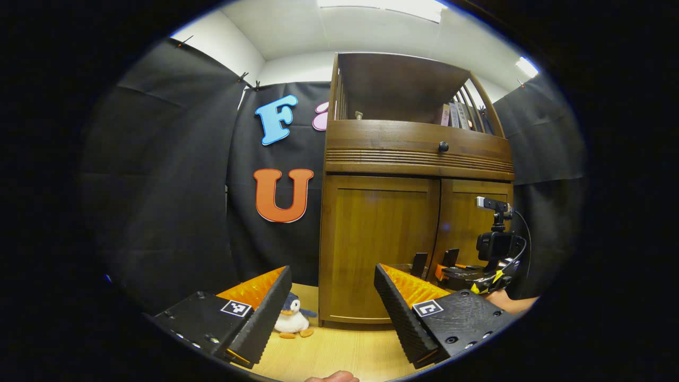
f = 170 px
Q: distance between the surface at (465, 97) and the surface at (359, 156)?
684 mm

Q: distance between the surface at (228, 198) and the surface at (230, 191)?
45 mm

Q: distance between the surface at (373, 293) and the surface at (306, 192)?
567 mm

Tell me which of the surface at (465, 97) and the surface at (338, 265) sits nearer to the lens.
The surface at (338, 265)

